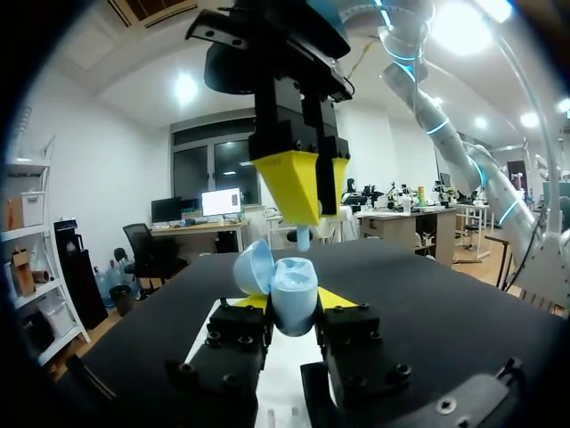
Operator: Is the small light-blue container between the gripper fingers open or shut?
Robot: It is open.
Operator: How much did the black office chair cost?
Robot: Can't tell from the photo.
Operator: distance from camera to the point at [304, 238]? Round it.
Robot: In this image, the depth of the point at [304, 238] is roughly 11 cm.
Operator: What's the depth of the hinged lid at [253, 267] in this frame? Round it.
Robot: The camera is separated from the hinged lid at [253, 267] by 10 cm.
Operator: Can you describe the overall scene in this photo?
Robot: A wide-angle view shows a robot workspace in a bright, white-walled lab, with black and yellow grippers around a small light-blue item above a dark table. A white robot arm with glowing blue rings stands on the right. Desks, monitors, an office chair and a white shelving unit are in the background.
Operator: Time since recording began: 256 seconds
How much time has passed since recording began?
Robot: 256 seconds have passed since recording began.
